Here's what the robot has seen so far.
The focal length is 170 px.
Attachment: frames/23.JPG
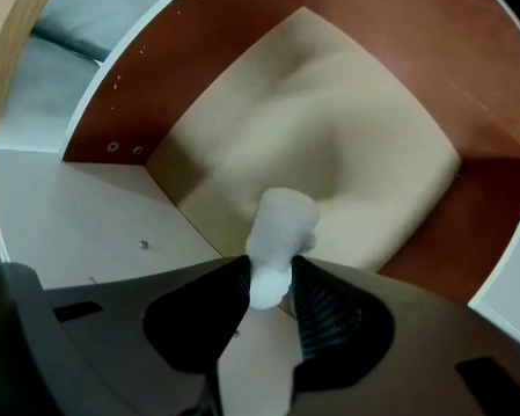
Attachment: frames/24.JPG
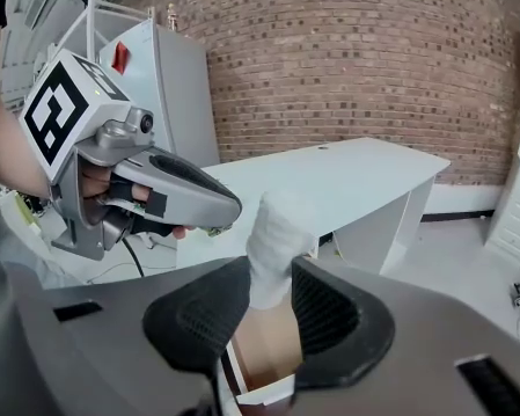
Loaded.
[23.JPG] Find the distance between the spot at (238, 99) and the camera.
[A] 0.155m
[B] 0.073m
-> A
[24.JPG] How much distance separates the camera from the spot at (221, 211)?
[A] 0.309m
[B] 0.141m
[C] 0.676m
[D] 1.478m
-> B
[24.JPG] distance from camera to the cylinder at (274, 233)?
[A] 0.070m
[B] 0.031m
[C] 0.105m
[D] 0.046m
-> C
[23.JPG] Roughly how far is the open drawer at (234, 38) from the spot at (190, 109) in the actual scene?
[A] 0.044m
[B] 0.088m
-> B
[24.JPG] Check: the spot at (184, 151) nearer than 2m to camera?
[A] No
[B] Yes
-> B
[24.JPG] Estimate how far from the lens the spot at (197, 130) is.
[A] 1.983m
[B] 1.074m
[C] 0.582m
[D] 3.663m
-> B
